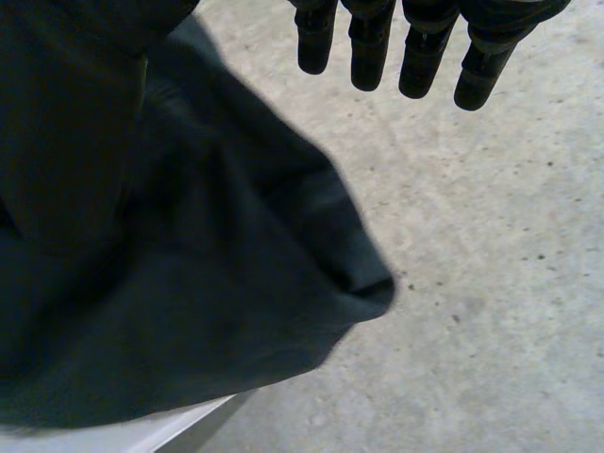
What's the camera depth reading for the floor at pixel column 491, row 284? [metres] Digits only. 0.518
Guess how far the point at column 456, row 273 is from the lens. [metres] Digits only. 0.531
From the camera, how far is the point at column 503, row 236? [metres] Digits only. 0.523
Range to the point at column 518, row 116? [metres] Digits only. 0.543
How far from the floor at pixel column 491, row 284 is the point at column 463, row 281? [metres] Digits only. 0.036
